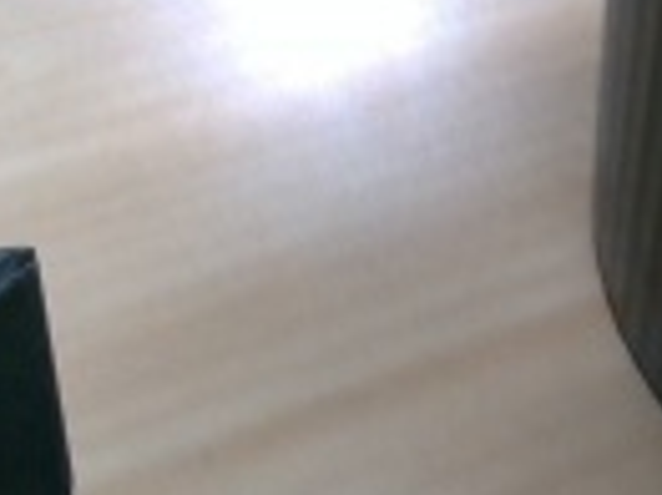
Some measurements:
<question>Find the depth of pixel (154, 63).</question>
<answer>297 mm</answer>
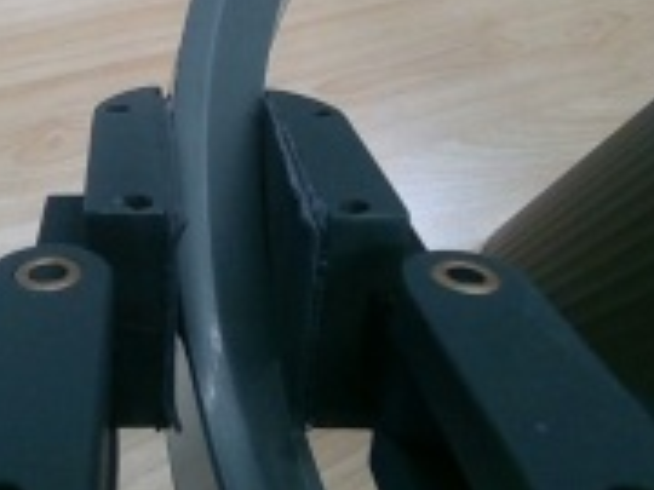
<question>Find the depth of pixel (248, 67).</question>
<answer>106 mm</answer>
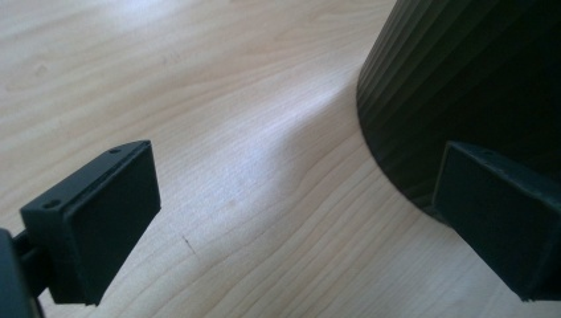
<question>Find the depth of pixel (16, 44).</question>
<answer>207 mm</answer>
